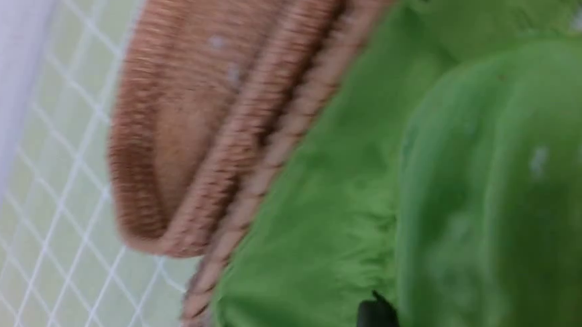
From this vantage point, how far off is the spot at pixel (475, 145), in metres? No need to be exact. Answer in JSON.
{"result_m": 0.09}
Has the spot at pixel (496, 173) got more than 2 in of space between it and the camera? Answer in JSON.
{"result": true}
